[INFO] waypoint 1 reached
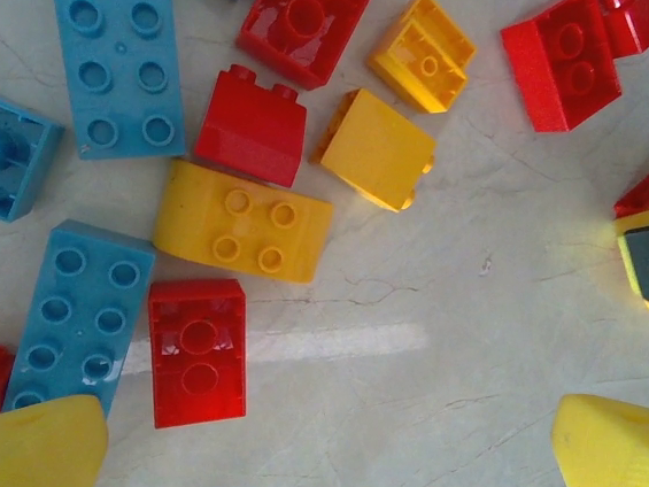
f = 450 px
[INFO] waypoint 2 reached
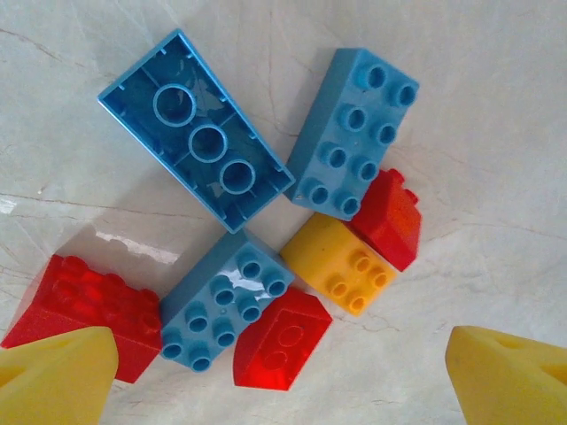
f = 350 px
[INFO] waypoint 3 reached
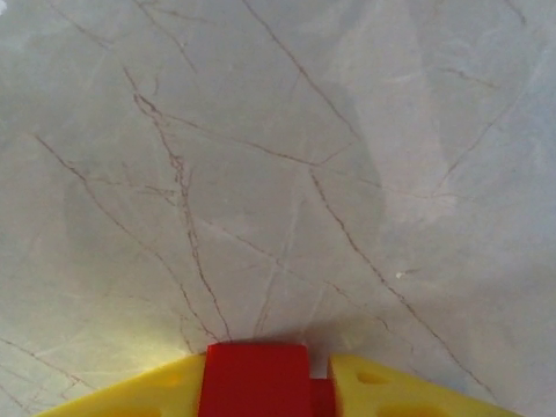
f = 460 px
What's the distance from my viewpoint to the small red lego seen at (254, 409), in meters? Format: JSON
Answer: {"estimate_m": 0.076}
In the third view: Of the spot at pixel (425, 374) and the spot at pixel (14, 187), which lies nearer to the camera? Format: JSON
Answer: {"estimate": "spot at pixel (14, 187)"}
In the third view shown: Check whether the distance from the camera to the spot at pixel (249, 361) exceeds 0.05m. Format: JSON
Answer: {"estimate": true}
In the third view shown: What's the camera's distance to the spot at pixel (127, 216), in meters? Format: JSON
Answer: {"estimate_m": 0.069}
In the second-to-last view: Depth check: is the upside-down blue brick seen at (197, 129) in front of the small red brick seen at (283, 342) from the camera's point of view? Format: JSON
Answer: {"estimate": true}
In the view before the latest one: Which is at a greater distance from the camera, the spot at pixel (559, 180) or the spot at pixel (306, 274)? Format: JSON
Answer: {"estimate": "spot at pixel (559, 180)"}
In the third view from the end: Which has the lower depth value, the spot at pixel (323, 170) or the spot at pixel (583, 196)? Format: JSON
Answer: {"estimate": "spot at pixel (323, 170)"}
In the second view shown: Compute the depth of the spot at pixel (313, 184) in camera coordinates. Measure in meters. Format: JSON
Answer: {"estimate_m": 0.136}
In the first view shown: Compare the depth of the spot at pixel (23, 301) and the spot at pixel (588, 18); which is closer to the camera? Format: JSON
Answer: {"estimate": "spot at pixel (23, 301)"}
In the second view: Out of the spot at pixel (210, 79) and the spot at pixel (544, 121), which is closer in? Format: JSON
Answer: {"estimate": "spot at pixel (210, 79)"}
